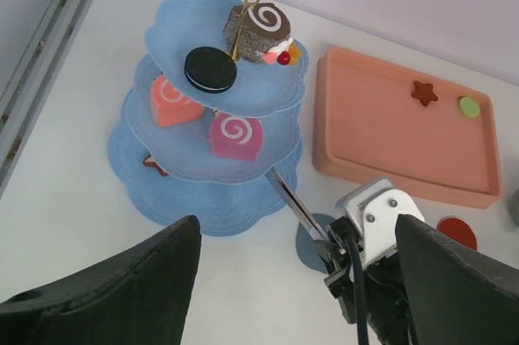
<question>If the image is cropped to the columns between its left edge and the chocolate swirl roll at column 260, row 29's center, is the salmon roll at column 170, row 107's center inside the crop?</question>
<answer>yes</answer>
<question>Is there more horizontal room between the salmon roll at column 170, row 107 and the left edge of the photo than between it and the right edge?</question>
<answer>no</answer>
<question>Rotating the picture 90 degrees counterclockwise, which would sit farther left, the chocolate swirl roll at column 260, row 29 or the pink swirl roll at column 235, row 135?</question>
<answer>the chocolate swirl roll</answer>
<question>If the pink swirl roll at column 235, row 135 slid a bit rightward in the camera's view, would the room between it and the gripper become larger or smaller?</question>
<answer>smaller</answer>
